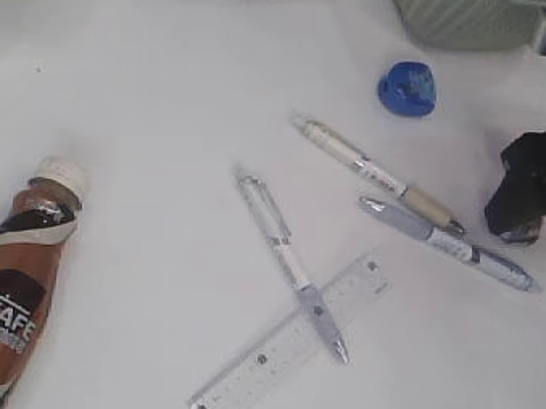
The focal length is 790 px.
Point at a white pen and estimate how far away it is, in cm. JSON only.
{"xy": [409, 224], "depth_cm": 55.0}
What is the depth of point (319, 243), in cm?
53.3
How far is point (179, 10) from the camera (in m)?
0.553
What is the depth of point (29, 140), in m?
0.492
